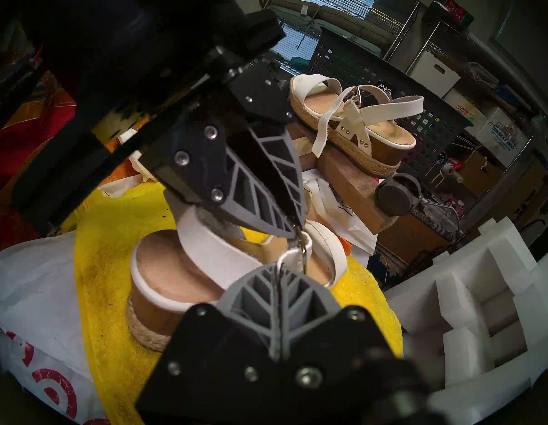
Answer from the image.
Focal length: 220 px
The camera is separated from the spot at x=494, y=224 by 0.75 m.
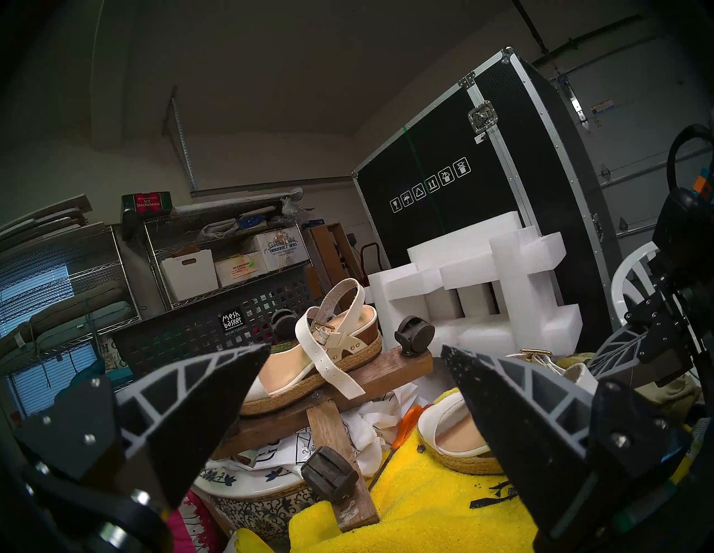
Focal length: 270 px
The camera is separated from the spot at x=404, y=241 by 1.51 m.
